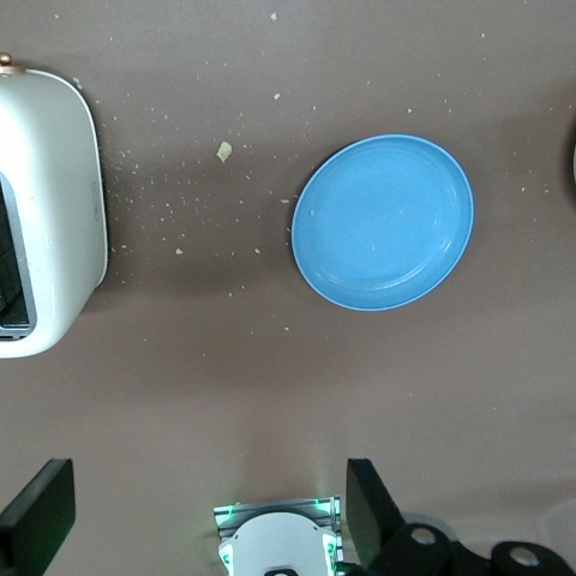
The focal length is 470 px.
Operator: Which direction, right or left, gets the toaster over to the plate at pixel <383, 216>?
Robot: right
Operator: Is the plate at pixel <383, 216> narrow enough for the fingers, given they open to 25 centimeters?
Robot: Yes.
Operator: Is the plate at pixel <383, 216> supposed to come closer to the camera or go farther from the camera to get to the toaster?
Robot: closer
